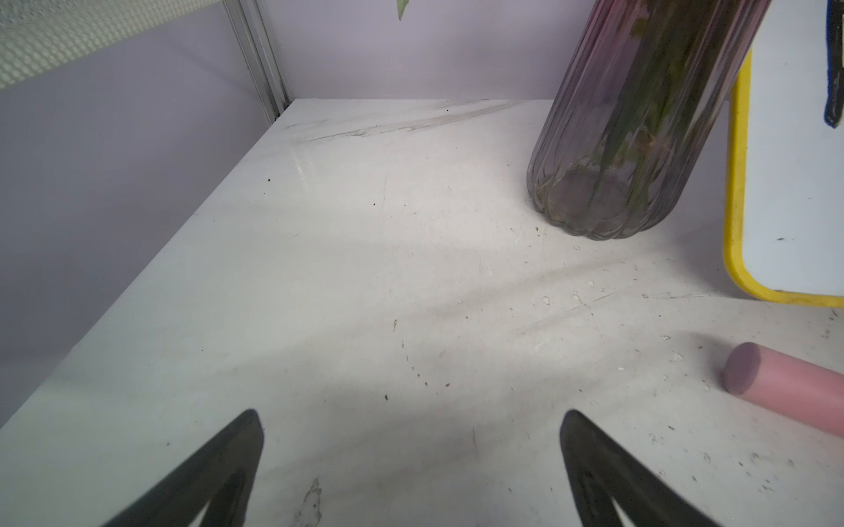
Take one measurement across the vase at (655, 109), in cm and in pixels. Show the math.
True size ≈ 8.9 cm
Edges: (567, 70), (709, 134)
Size in pixels = √((709 - 567)² + (134 - 70)²) = 156 px
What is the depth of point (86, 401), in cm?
17.0
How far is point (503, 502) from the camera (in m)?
0.129
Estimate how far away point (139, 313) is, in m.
0.207
